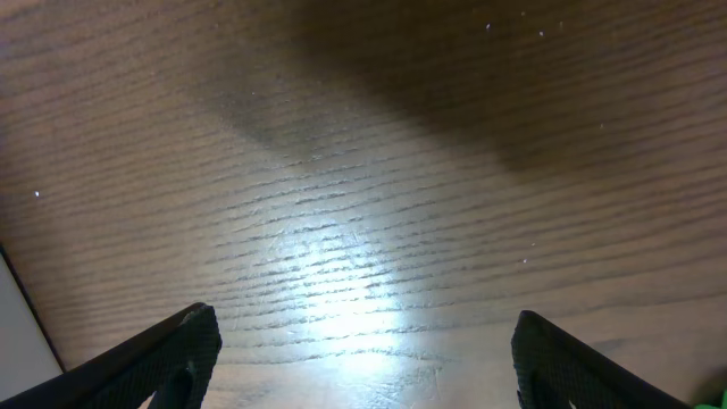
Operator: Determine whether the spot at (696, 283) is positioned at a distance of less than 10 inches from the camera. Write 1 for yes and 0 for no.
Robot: 1
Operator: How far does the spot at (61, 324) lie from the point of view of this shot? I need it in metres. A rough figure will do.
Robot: Around 0.17 metres.
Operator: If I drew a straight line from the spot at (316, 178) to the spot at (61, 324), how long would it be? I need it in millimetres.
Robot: Around 146 millimetres.
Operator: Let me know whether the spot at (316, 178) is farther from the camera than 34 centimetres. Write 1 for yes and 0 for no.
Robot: 0
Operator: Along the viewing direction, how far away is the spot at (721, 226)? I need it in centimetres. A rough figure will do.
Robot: Around 14 centimetres.
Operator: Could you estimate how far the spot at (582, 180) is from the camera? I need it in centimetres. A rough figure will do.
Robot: Around 14 centimetres.
